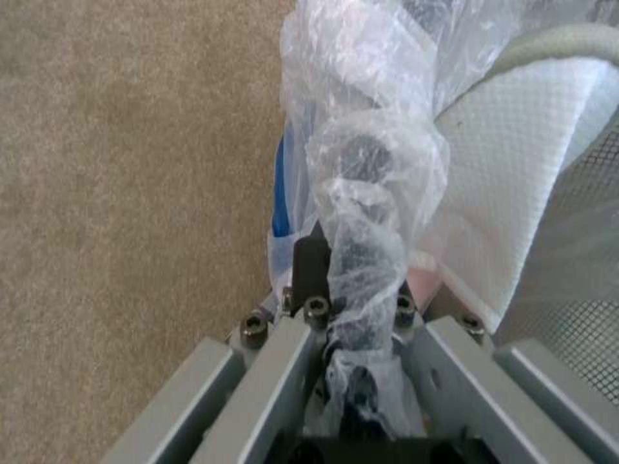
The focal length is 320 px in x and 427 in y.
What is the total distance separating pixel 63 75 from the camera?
1.146ft

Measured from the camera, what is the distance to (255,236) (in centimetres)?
34.4

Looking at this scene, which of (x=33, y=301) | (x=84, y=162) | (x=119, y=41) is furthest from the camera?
(x=119, y=41)

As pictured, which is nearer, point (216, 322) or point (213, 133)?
point (216, 322)

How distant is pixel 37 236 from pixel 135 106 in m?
0.142

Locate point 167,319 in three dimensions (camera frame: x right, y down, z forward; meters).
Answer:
(-0.143, 0.065, 0.317)

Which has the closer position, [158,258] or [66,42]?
[158,258]

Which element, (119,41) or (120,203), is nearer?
(120,203)

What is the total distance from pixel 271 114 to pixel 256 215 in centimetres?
9.6

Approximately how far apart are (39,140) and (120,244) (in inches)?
4.93

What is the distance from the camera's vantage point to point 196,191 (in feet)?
1.132

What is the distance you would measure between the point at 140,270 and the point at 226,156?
0.420 feet

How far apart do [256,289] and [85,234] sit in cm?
18.2

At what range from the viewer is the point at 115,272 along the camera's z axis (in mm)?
319

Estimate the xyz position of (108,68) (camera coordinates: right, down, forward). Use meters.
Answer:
(-0.230, -0.143, 0.358)

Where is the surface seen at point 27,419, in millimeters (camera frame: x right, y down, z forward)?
(-260, 128, 287)

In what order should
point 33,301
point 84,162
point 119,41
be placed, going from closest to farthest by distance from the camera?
1. point 33,301
2. point 84,162
3. point 119,41

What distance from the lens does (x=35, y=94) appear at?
34.1 centimetres

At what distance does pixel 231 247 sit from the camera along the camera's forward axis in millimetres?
338

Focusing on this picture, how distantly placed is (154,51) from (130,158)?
0.105 meters

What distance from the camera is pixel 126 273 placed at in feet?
1.050

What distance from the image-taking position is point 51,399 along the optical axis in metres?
0.291

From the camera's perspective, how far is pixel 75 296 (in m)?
0.310
